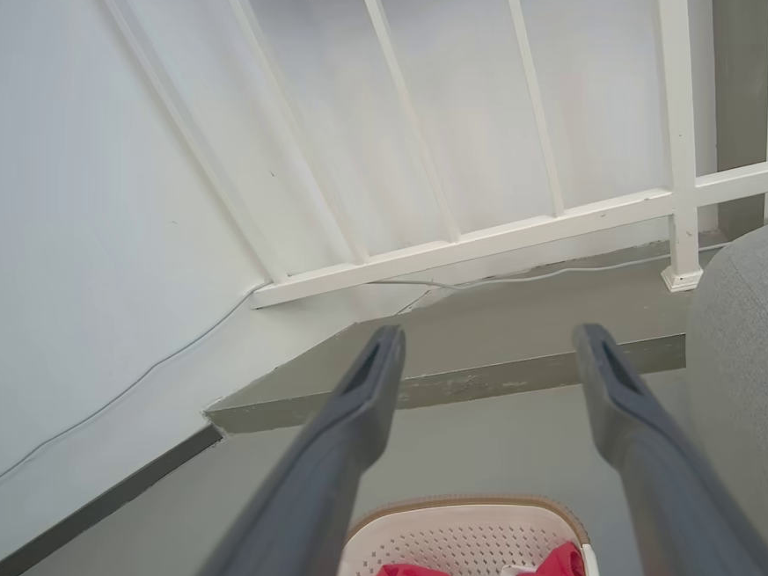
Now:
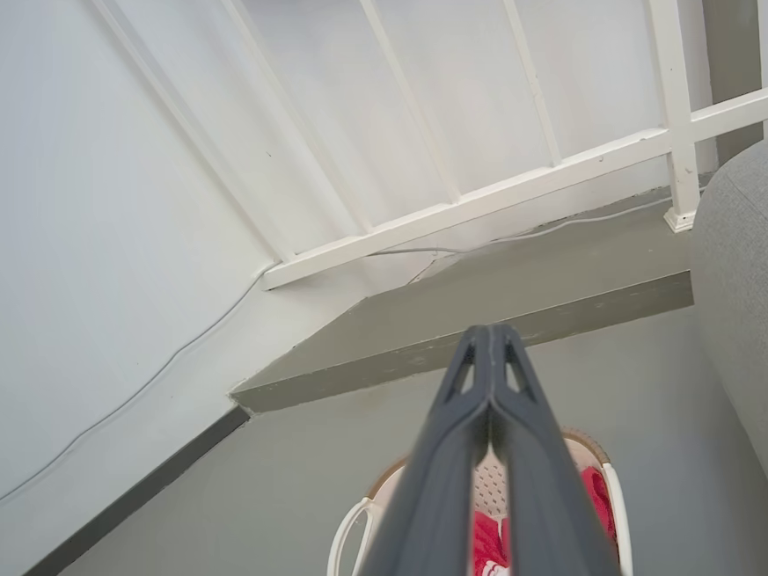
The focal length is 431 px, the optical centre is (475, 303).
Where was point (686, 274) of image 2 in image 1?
[681, 338]
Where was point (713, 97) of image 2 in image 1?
[717, 161]
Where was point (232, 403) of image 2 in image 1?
[206, 421]
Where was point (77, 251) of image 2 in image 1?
[64, 255]
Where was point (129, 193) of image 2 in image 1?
[125, 201]
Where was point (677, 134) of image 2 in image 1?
[681, 198]
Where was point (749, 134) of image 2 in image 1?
[750, 202]
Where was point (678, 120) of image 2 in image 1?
[683, 184]
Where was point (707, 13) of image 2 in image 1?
[719, 80]
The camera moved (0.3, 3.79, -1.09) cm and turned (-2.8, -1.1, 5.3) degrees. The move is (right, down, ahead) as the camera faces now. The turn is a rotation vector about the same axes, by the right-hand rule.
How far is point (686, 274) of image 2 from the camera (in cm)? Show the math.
In image 1: (681, 338)
Lens distortion: small
Without the rotation = (681, 338) rotated by (2.8, 1.1, -5.3) degrees = (692, 297)
Shift in y = 297 - 274 = 23 px
Pixels from centre = 297 - 303 = -6 px
Depth = (focal length × move down - pixels from centre × move ahead) / shift = (431 × 3.79 - (-6) × (-1.09)) / 23 = (1633.49 - 6.54) / 23 = 1626.95 / 23 = 70.7 cm
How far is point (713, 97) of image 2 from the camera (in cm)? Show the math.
In image 1: (717, 161)
Lens distortion: small
Without the rotation = (717, 161) rotated by (2.8, 1.1, -5.3) degrees = (717, 113)
Shift in y = 113 - 97 = 16 px
Pixels from centre = 113 - 303 = -190 px
Depth = (focal length × move down - pixels from centre × move ahead) / shift = (431 × 3.79 - (-190) × (-1.09)) / 16 = (1633.49 - 207.1) / 16 = 1426.39 / 16 = 89.1 cm
